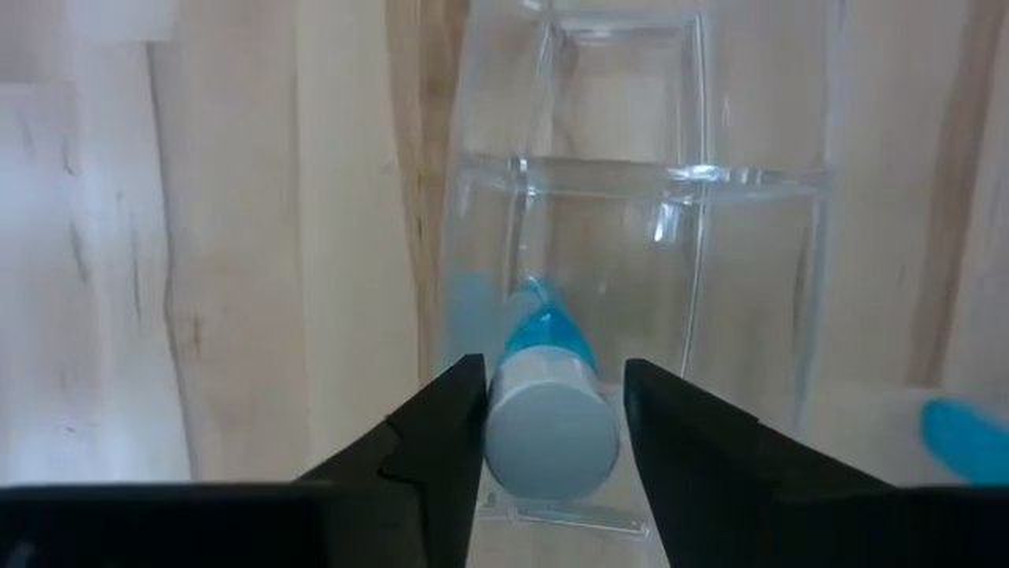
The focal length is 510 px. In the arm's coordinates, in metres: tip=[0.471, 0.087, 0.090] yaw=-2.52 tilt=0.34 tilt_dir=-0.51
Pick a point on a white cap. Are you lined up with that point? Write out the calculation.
White cap: at (543, 401)
Going straight down, the gripper lands at: (556, 378)
Gap right in the image ≈ 0.000 m
Gap up in the image ≈ 0.003 m
Image right, in the arm's axes = (cos(yaw), sin(yaw)) = (cos(-2.52), sin(-2.52)) = (-0.813, -0.582)
Image up, in the arm's axes = (-sin(yaw), cos(yaw)) = (0.582, -0.813)
Move = gap right * image right + gap up * image up = 0.000 * (-0.813, -0.582) + 0.003 * (0.582, -0.813) = (0.002, -0.002) m
Target = tip + move = (0.471, 0.087) + (0.002, -0.002) = (0.473, 0.085) m
Length of the move = sqrt(0.002^2 + (-0.002)^2) = 0.003 m
Lined up (within 0.02 m)? 0.003 < 0.02, so yes
